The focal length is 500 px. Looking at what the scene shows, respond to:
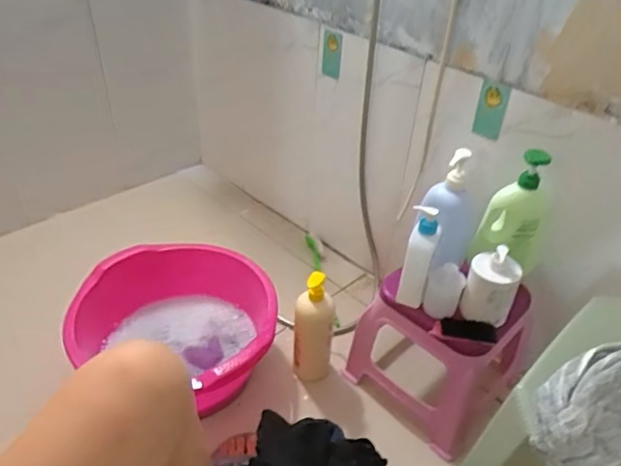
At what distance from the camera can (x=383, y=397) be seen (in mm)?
1058

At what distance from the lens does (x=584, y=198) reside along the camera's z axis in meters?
0.841

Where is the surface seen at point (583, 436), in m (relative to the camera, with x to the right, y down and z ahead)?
(0.241, 0.180, 0.432)

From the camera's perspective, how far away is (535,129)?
893mm

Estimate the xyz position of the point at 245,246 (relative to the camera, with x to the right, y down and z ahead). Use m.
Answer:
(-0.203, 0.042, 1.571)

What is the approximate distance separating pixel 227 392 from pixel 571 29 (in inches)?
34.32

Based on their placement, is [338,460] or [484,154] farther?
[484,154]

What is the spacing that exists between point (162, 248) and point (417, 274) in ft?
1.968

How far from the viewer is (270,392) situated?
1.163 meters

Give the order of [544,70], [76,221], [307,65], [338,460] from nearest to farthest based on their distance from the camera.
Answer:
[338,460], [544,70], [307,65], [76,221]

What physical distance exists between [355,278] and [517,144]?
0.614 m

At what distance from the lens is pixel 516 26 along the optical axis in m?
0.843

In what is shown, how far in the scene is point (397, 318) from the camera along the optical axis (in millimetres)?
969

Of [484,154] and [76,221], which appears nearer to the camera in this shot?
[484,154]

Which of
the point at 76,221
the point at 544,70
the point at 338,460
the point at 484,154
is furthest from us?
the point at 76,221

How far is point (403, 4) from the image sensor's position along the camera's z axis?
0.973 m

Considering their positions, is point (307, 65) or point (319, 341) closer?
point (319, 341)

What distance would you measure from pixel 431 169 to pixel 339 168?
1.229 feet

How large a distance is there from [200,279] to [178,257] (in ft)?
0.248

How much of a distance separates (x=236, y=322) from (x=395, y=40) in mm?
713

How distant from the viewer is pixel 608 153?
79.5 centimetres

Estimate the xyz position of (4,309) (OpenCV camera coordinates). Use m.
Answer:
(-0.892, 0.225, 1.504)

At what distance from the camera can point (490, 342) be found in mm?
857
